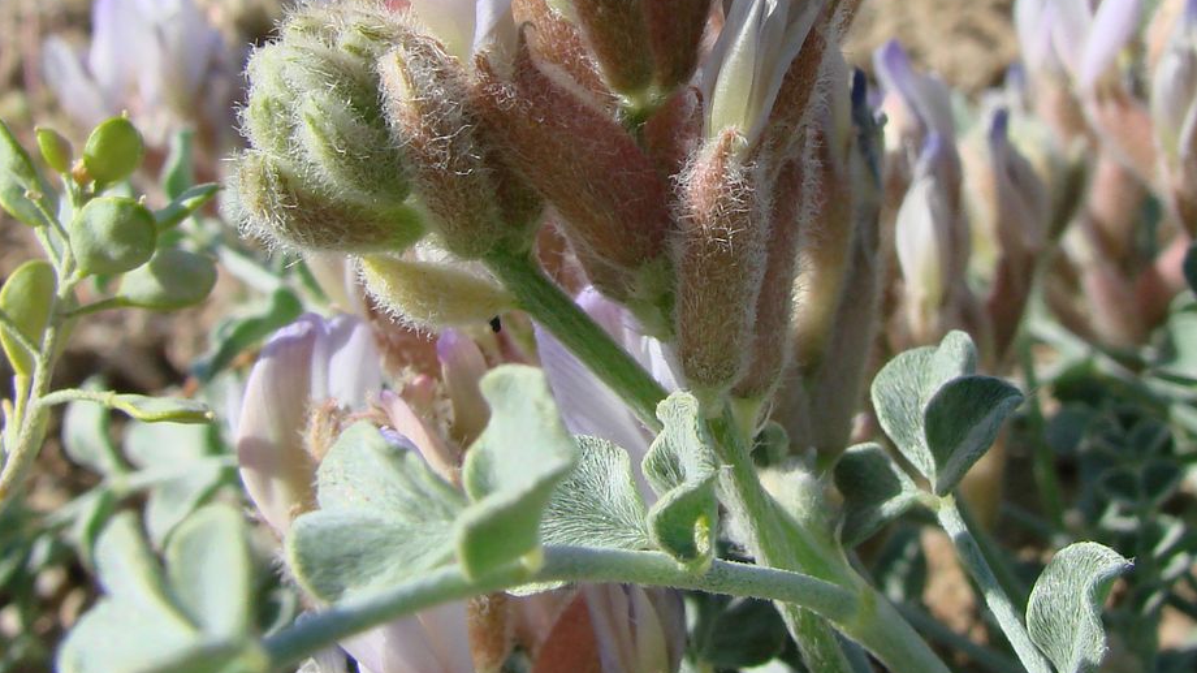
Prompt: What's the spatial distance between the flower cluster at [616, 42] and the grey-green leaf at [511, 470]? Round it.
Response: About 4 centimeters

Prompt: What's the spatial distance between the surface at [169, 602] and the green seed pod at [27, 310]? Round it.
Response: About 5 centimeters

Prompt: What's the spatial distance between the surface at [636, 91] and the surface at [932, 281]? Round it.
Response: About 5 centimeters

